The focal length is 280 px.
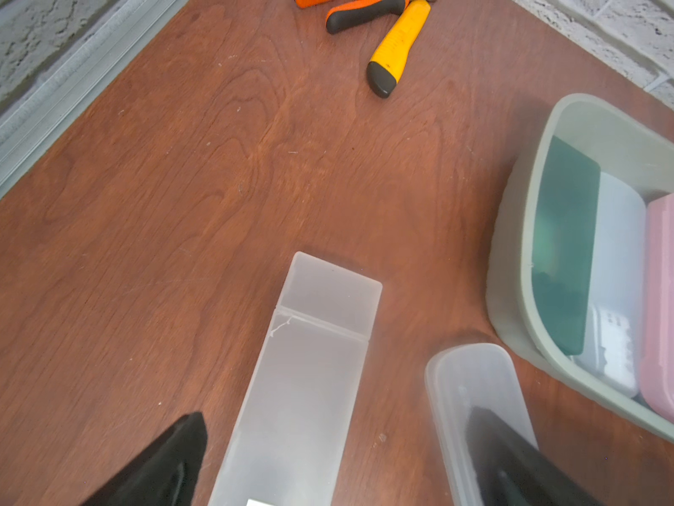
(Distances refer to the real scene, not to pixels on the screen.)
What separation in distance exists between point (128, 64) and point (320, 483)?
34.5 cm

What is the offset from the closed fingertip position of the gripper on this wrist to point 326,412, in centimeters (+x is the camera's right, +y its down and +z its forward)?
(-0.8, 4.7, 9.2)

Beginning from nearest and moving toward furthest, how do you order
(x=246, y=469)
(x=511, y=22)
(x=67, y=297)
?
(x=246, y=469), (x=67, y=297), (x=511, y=22)

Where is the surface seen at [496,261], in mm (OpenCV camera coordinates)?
(137, 7, 241)

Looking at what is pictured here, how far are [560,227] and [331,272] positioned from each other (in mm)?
220

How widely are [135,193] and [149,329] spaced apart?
9.9 centimetres

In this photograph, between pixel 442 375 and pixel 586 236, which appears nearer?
pixel 442 375

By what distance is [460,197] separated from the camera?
285mm

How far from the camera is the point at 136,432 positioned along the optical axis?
180mm

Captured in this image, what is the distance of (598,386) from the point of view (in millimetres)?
186

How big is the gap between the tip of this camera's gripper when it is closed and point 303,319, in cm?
10.7

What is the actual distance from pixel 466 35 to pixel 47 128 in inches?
17.32

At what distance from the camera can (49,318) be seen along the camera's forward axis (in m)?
0.189

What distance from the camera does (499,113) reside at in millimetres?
330

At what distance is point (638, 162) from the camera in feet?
0.942

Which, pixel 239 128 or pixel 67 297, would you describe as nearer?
pixel 67 297

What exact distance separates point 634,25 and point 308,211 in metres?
0.510

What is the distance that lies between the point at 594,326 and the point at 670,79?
16.01 inches

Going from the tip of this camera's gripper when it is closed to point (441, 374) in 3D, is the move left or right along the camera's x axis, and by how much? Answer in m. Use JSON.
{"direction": "right", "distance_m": 0.079}

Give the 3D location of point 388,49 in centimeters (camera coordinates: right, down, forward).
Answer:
(5.4, -19.6, 29.4)

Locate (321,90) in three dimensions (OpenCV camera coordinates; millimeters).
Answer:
(-15, -151, 284)

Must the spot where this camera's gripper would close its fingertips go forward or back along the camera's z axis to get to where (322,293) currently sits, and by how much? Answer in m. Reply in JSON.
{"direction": "forward", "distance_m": 0.112}

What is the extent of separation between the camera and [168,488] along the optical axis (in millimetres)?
73

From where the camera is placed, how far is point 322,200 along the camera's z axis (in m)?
0.252

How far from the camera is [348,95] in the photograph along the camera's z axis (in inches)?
11.40

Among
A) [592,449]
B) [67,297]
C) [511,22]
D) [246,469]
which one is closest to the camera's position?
[246,469]
